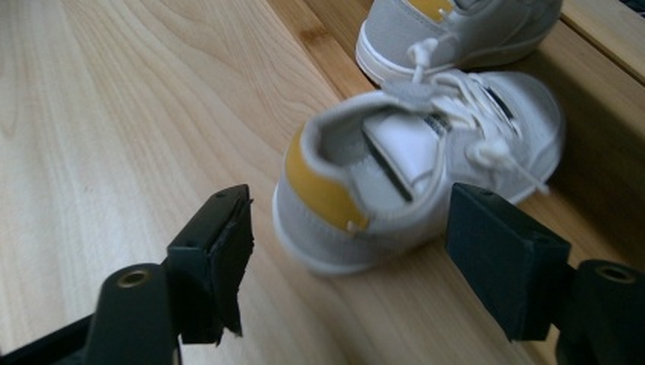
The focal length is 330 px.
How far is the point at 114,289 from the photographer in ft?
0.196

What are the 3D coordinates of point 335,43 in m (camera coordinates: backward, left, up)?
(-0.237, -0.010, 0.100)

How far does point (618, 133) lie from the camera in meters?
0.221

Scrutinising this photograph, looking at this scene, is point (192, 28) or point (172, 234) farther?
point (192, 28)

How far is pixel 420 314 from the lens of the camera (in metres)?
0.158

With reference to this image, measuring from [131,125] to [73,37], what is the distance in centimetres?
9.2

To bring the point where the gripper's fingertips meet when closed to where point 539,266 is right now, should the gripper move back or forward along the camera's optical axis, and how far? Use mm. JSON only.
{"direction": "back", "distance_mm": 47}

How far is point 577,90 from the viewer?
0.775ft

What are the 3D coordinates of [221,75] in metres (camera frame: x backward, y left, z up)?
(-0.217, 0.066, 0.070)

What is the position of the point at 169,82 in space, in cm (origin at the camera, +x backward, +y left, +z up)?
(-21.1, 9.8, 6.4)

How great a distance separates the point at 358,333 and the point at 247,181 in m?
0.096

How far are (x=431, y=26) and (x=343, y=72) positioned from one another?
0.206 ft

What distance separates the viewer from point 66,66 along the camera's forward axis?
211 millimetres

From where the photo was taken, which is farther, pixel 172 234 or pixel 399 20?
pixel 399 20

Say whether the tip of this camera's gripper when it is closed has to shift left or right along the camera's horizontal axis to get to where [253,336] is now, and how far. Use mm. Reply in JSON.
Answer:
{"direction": "left", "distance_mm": 40}

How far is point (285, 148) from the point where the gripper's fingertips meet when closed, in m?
0.092

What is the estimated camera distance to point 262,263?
163 mm

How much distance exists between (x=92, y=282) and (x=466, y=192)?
0.165m

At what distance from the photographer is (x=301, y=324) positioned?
5.99 inches

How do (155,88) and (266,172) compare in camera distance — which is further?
(155,88)

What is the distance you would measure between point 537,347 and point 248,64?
227mm

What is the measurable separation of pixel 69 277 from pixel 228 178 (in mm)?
86

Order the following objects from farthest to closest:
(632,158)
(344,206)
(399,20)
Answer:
1. (632,158)
2. (399,20)
3. (344,206)

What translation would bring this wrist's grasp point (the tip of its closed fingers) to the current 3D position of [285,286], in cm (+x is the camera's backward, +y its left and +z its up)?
(-4.7, 2.7, -4.4)

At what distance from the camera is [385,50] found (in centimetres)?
20.2

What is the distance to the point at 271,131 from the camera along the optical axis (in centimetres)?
20.0

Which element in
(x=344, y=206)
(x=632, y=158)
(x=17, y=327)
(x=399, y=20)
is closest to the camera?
(x=344, y=206)
